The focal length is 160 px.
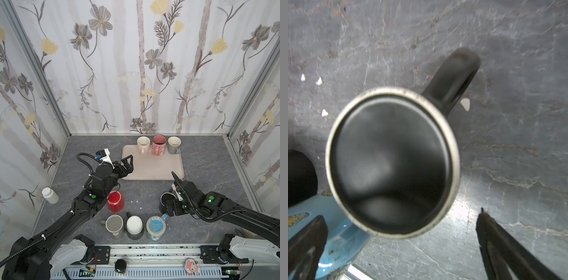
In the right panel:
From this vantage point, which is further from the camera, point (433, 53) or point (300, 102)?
point (300, 102)

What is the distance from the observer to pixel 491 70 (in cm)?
16.7

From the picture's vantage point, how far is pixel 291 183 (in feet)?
0.555

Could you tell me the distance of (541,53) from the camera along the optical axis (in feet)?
0.528

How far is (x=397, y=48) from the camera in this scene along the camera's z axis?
0.176m

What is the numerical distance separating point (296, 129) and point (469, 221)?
9.96 inches

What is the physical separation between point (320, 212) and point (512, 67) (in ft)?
0.729

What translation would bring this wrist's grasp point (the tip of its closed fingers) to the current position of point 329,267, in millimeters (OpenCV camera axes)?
(-47, 31, 2)

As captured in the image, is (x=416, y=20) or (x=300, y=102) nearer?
(x=416, y=20)

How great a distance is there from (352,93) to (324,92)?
0.150 ft

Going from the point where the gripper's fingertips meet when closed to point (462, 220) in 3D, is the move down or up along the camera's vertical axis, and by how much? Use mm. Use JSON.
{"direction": "down", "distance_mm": 33}

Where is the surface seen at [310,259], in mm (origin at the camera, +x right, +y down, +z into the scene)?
(-61, 58, 74)

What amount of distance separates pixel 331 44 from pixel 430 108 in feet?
0.643

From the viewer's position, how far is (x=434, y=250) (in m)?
0.186

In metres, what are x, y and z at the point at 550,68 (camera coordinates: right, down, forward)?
(0.107, -0.061, 0.161)

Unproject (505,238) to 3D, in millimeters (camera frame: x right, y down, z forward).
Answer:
(35, 42, 82)

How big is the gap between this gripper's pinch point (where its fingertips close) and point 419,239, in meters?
0.112

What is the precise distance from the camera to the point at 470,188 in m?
0.177

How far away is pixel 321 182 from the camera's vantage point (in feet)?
0.663

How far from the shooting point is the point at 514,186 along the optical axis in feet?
0.563

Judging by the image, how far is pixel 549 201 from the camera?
0.554 ft

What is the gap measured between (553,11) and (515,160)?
129mm

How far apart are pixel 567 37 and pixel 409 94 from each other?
162 mm

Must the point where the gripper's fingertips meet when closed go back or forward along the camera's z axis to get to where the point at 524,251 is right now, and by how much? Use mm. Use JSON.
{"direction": "back", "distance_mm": 17}
